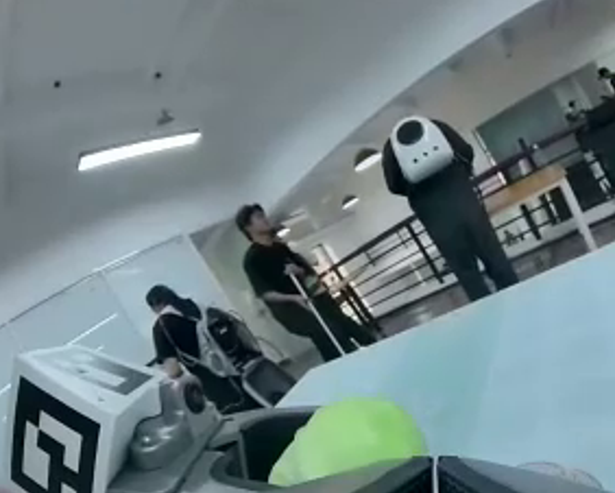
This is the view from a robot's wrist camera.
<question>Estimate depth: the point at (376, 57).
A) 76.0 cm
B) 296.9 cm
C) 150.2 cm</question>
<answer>B</answer>
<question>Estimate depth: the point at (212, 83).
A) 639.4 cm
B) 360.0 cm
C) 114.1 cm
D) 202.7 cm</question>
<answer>B</answer>
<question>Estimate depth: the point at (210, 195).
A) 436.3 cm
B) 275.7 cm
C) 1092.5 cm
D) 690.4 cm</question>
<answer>A</answer>
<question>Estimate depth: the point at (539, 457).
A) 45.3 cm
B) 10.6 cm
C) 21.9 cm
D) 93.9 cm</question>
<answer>C</answer>
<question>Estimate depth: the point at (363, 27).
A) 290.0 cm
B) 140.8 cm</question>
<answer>A</answer>
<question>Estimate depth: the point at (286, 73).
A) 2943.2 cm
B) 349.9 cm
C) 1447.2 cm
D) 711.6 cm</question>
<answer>B</answer>
